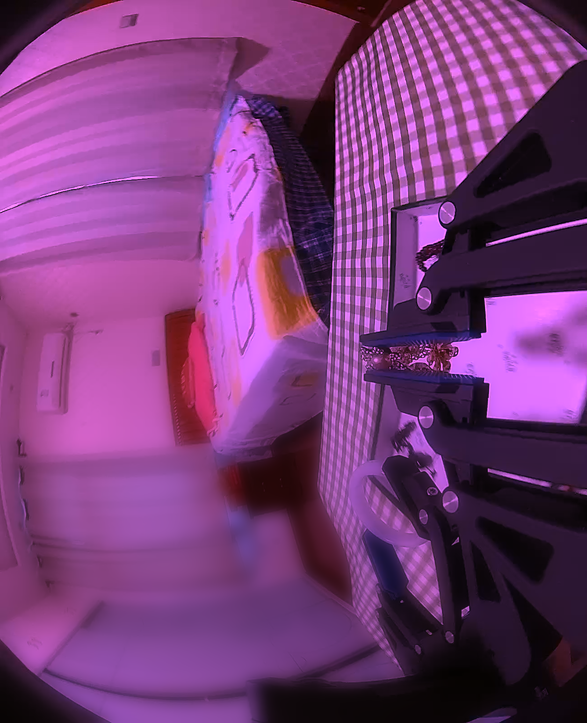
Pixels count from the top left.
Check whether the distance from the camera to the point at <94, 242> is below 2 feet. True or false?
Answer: False
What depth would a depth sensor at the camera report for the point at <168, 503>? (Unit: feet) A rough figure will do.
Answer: It's about 6 feet away.
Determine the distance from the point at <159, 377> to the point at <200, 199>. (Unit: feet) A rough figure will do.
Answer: Close to 6 feet.
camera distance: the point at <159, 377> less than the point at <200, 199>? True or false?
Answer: False
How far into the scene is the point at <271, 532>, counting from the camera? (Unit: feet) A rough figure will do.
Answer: I'd say 7 feet.
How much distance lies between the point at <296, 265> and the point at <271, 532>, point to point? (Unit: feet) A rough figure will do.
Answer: approx 8 feet
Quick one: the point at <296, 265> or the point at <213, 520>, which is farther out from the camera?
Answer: The point at <213, 520> sits farther back.
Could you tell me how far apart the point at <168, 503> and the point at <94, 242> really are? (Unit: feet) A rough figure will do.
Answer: ~7 feet
